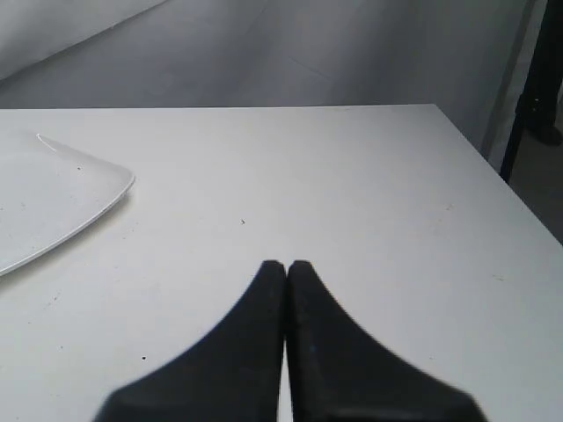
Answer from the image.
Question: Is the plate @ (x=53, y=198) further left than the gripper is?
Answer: Yes.

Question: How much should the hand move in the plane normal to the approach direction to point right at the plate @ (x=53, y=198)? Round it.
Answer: Left 9 inches; down 3 inches.

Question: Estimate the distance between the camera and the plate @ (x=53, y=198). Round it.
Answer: 18 inches.

